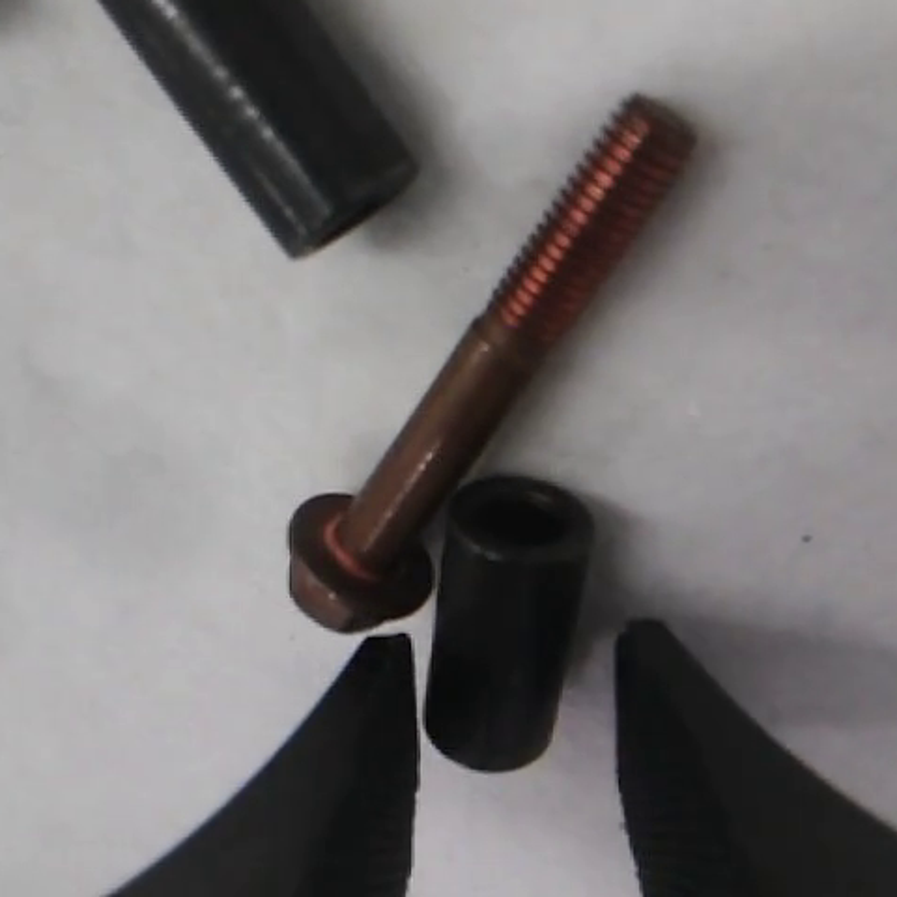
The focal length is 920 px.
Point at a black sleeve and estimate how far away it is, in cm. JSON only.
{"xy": [507, 626], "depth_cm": 10.3}
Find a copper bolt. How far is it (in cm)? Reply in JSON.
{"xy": [484, 400], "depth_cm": 10.1}
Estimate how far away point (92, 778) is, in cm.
16.6
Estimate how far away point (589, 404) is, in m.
0.106
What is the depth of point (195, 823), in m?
0.162
